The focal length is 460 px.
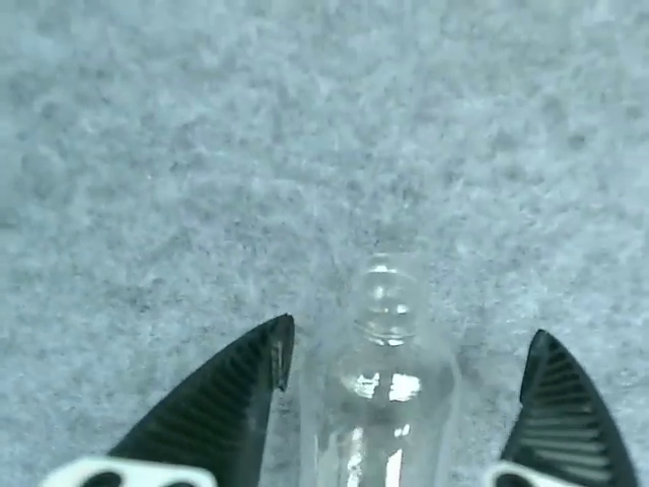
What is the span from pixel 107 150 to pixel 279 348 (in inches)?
2.61

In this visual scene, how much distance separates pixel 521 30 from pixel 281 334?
9.0 cm

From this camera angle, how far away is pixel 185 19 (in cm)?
10.4

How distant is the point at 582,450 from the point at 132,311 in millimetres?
118

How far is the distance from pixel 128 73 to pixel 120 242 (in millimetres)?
45

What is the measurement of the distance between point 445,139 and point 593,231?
0.156ft

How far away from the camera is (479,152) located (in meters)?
0.11

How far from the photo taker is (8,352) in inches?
5.62

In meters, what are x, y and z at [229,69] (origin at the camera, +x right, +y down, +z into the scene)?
(-0.025, -0.041, 0.108)

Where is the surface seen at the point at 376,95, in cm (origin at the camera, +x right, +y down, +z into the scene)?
(1.0, -3.6, 11.0)

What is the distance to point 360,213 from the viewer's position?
12.1 cm

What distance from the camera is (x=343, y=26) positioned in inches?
4.10

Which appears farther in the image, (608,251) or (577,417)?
(608,251)

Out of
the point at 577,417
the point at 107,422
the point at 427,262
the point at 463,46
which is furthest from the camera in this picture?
the point at 107,422

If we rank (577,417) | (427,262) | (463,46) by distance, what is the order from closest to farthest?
(577,417) → (463,46) → (427,262)

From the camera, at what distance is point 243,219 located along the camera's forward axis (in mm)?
123

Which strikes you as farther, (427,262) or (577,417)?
(427,262)

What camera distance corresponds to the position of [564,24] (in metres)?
0.10

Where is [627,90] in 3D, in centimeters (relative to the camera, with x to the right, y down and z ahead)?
(6.9, -3.6, 10.8)

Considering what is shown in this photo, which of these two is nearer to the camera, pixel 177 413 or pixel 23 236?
pixel 177 413

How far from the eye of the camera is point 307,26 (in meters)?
0.10

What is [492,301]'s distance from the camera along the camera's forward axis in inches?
5.15
